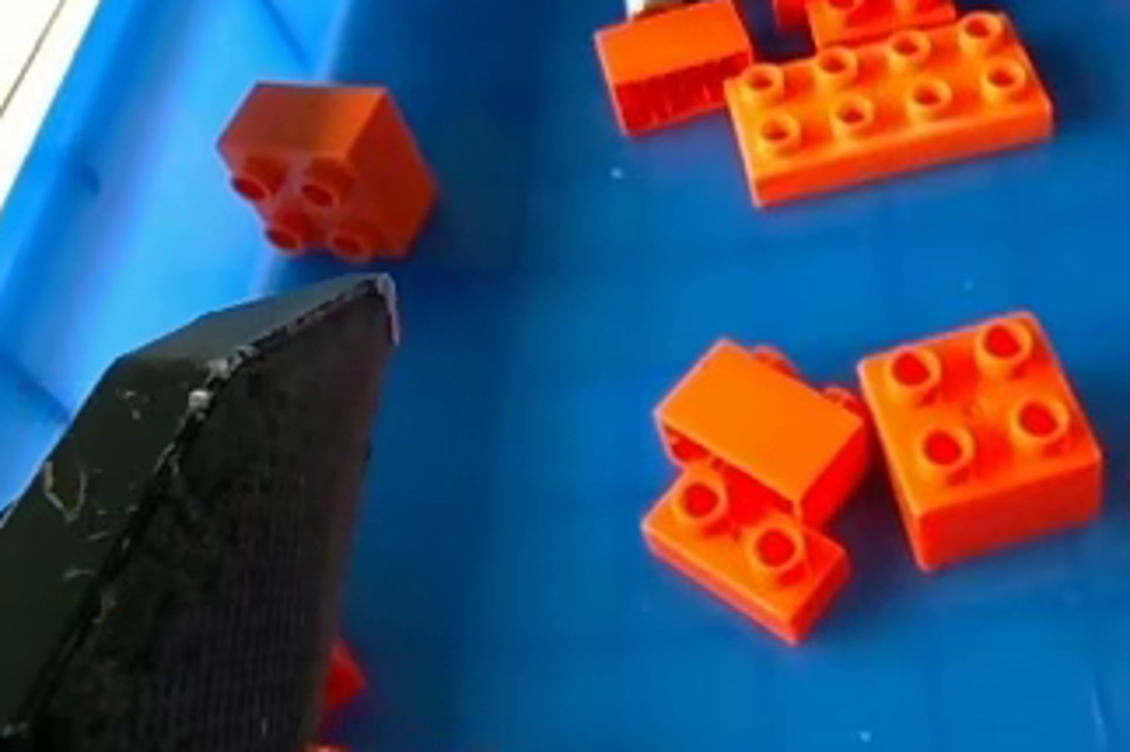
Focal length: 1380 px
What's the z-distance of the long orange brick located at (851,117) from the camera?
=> ~0.270 metres
